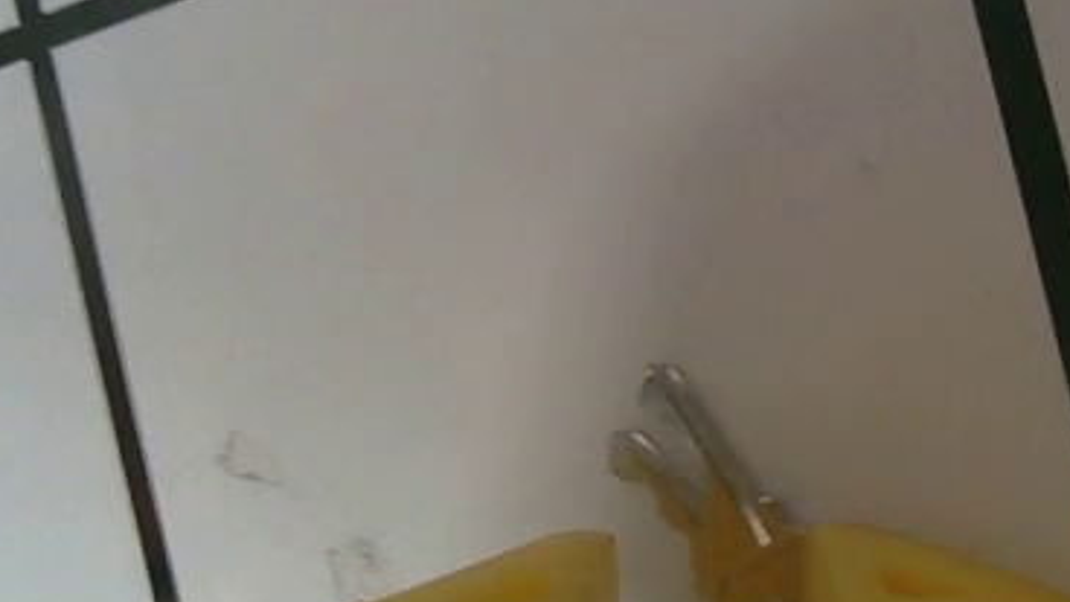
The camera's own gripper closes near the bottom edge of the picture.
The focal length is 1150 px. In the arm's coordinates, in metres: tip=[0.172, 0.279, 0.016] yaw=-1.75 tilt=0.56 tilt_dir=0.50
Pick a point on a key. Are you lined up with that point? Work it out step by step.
Key: pixel (696, 472)
Spot straight below the gripper: (745, 553)
Offset right in the image ≈ -0.004 m
Offset up in the image ≈ 0.006 m
Image right, in the arm's axes = (cos(yaw), sin(yaw)) = (cos(-1.75), sin(-1.75)) = (-0.178, -0.984)
Image up, in the arm's axes = (-sin(yaw), cos(yaw)) = (0.984, -0.178)
Move = offset right × image right + offset up × image up = -0.004 × (-0.178, -0.984) + 0.006 × (0.984, -0.178) = (0.007, 0.003) m
Target = tip + move = (0.172, 0.279) + (0.007, 0.003) = (0.179, 0.282) m
Length of the move = √(0.007² + 0.003²) = 0.008 m
Lined up (within 0.02 m)? 0.008 < 0.02, so yes
